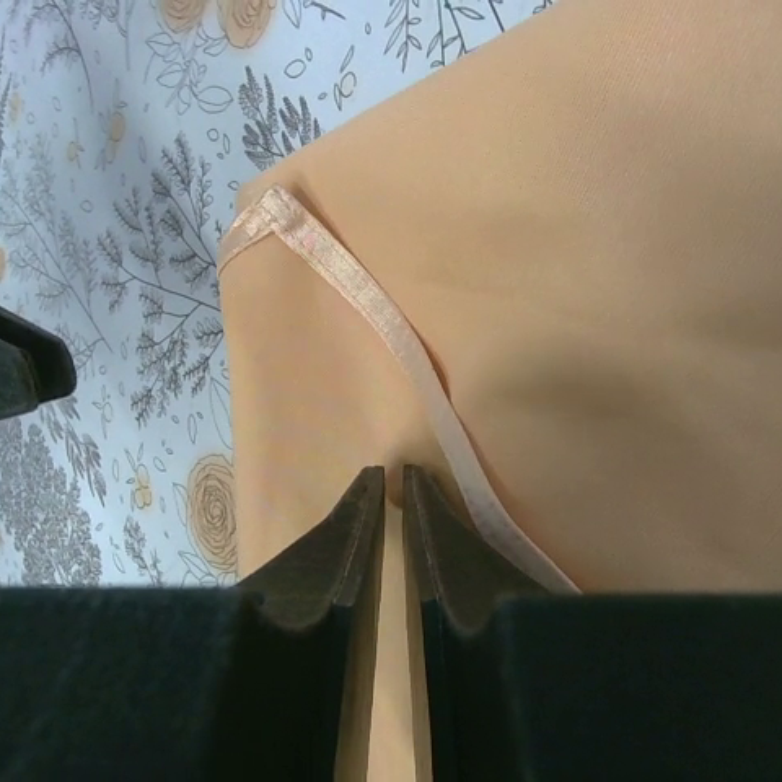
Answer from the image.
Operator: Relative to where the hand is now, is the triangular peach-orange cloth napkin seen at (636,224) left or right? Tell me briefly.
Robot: Going by the photo, right.
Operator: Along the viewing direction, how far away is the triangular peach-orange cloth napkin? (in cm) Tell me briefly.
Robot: Roughly 11.4 cm from the viewpoint.
